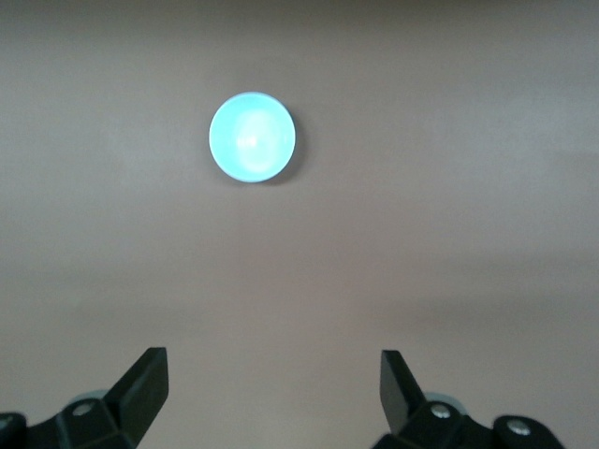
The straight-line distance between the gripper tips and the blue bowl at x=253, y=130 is 42.1cm.
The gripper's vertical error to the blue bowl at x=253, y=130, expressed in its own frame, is 15.6cm up.
